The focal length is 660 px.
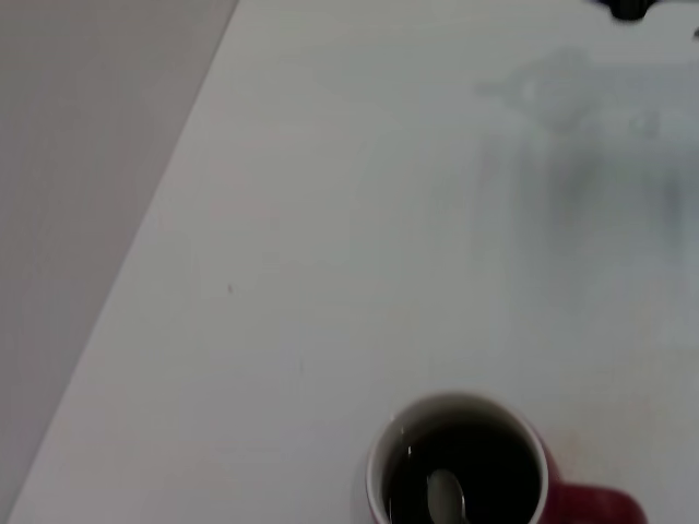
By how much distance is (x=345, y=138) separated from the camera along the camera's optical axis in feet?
1.83

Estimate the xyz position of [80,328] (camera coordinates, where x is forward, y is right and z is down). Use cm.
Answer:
(50.6, -19.8, 4.8)

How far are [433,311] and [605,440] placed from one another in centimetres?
12.9

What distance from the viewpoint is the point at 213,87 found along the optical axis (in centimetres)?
65.2

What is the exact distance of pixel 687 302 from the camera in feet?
1.29

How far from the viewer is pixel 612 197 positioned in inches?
17.64

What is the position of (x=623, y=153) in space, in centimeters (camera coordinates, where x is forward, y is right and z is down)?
(46.5, 19.4, -7.7)

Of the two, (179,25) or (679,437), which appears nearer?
(679,437)

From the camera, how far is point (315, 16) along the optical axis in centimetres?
67.0

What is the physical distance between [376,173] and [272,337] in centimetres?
15.7

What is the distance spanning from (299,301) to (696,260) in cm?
25.6

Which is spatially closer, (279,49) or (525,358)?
(525,358)

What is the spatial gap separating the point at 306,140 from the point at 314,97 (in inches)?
2.05

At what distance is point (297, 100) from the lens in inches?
23.77

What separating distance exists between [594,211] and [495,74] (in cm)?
16.2

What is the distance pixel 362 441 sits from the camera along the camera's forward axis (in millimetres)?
404

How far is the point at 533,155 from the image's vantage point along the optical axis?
487mm

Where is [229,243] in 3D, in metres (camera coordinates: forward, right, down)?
(0.529, -0.089, -0.017)

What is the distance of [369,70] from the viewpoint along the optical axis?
0.60 metres

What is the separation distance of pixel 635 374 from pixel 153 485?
30.1 cm
